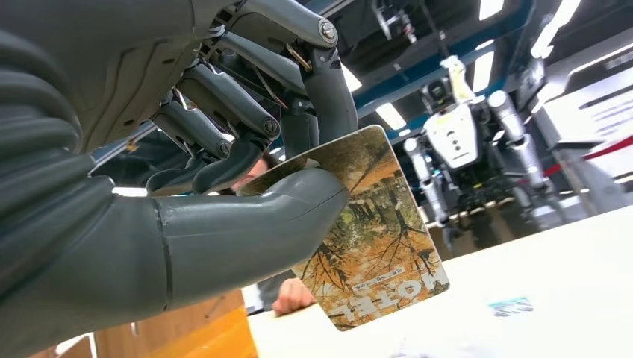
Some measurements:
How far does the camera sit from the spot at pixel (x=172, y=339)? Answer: I'd say 213 millimetres.
